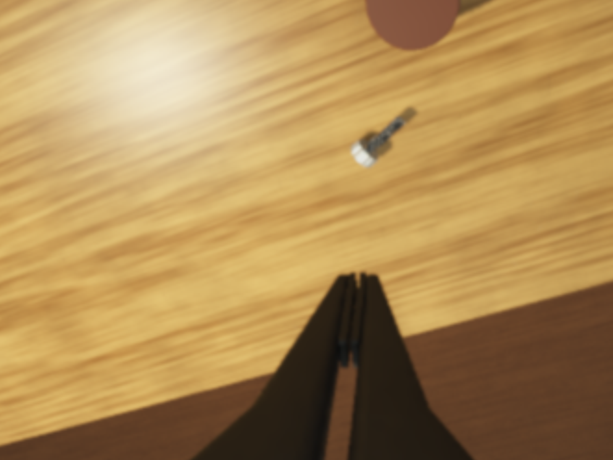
Input: What's the distance to the bolt at 373,145 from the camera position (millimetres)? Digits only.
Output: 303
Input: How far is point 543,358 from where the picture was taken (millimetres)? Digits only.
Output: 1270
Input: How far does point 213,141 lie from the point of view of this shot (millimetres)? Digits only.
Output: 339
Input: how far between point 84,383 and the bolt at 373,145
I need it in millimetres. Digits only.
Output: 378
Input: Identify whichever of point 526,412 and point 0,49 lies farther from the camera.
Output: point 526,412
